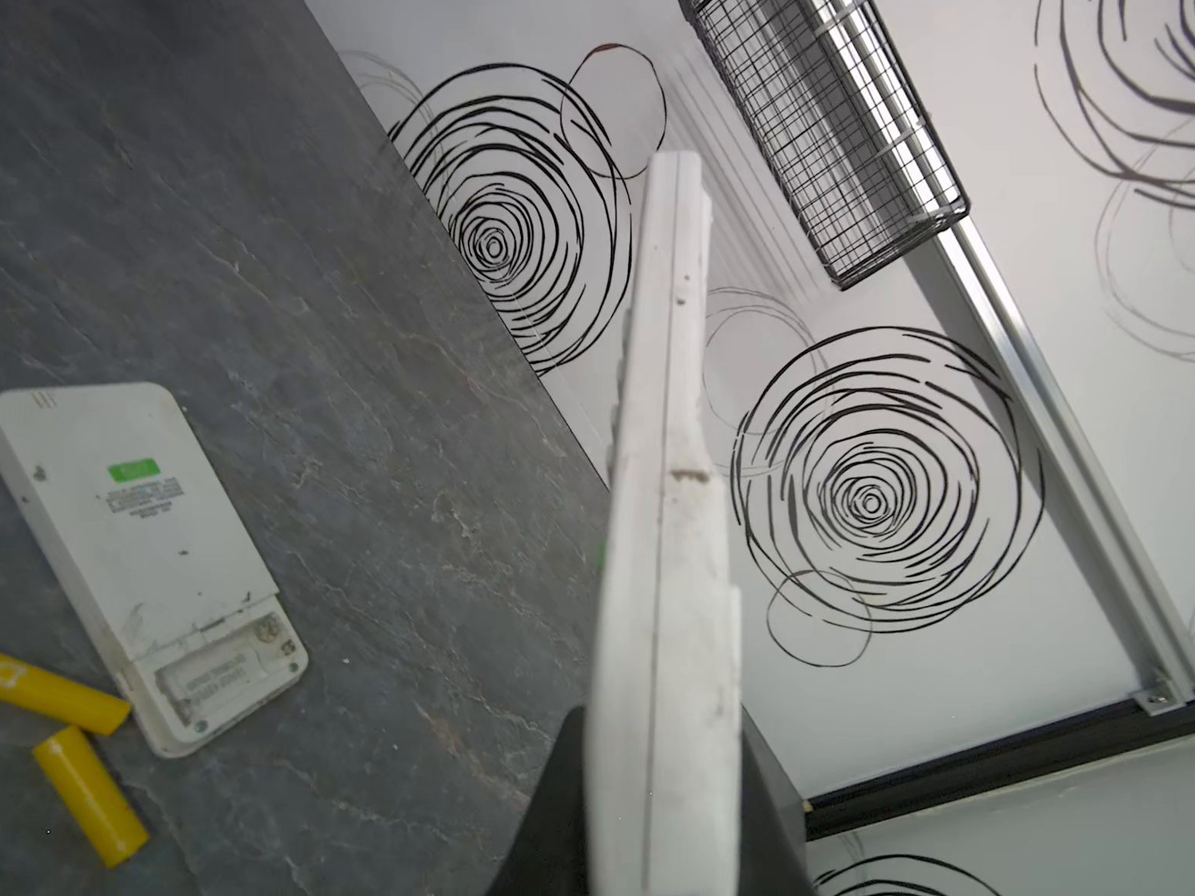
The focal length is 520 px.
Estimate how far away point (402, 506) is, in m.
0.33
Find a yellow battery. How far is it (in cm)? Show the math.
Position in the image: (63, 754)
Edges: (53, 736), (131, 855)
Apparent size = √((131 − 53)² + (855 − 736)²) = 142 px
Real size ≈ 4.3 cm
Depth = focal length × real size ÷ apparent size = 520 × 4.3 ÷ 142 = 15.7 cm
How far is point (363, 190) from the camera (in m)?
0.46
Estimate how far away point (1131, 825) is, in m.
0.48
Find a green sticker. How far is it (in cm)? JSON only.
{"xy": [130, 470], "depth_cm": 20.4}
